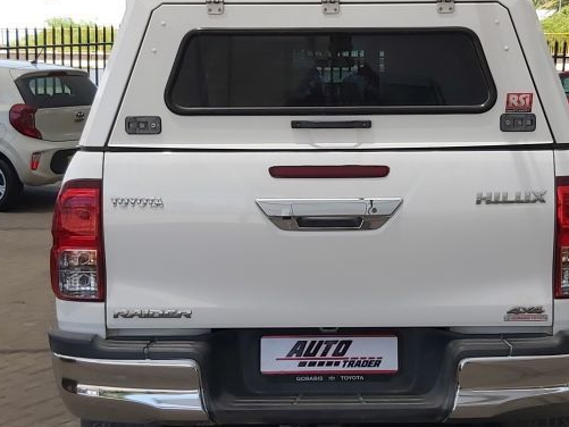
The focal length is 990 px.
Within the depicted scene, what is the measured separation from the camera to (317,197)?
347 centimetres

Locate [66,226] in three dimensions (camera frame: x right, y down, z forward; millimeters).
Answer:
(-769, 45, 3536)

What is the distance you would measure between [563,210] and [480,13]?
785 mm

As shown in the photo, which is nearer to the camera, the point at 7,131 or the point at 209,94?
the point at 209,94

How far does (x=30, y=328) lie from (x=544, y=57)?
4.45m

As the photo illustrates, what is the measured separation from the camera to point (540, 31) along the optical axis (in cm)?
359

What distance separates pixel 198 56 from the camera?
365 cm

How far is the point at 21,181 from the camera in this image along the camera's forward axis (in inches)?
435

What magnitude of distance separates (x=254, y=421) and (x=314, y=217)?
75cm

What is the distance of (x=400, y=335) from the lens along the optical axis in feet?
11.7

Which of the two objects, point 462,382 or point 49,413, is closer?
point 462,382

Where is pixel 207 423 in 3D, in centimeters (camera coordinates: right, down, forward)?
(-27, 74, 351)

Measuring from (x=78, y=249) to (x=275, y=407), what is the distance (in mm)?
890

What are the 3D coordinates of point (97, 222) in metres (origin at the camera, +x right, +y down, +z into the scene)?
(-0.66, 0.03, 3.50)

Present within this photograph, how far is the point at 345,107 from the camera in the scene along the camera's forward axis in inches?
143

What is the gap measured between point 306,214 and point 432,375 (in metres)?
0.74

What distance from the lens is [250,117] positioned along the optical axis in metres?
3.61

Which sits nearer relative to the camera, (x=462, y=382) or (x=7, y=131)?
(x=462, y=382)

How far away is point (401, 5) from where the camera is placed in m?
3.60

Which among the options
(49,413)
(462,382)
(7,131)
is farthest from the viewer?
(7,131)

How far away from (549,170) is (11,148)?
844 cm

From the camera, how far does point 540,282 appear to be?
11.4 feet

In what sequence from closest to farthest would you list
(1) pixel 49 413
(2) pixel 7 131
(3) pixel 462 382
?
(3) pixel 462 382 → (1) pixel 49 413 → (2) pixel 7 131
